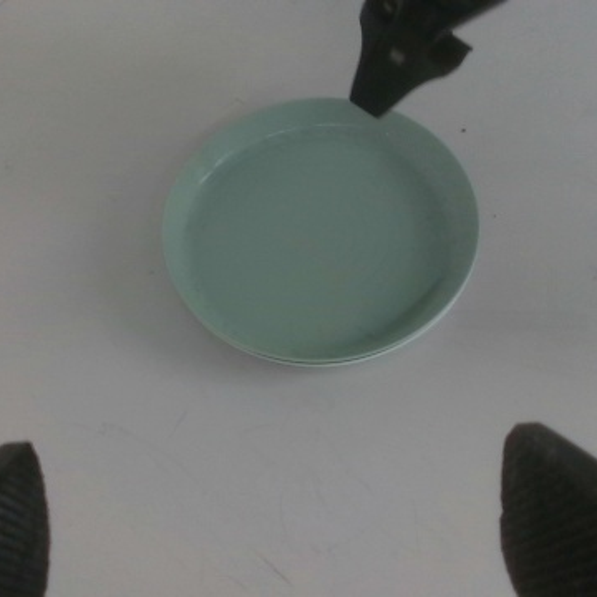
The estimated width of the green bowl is 19.2 cm.
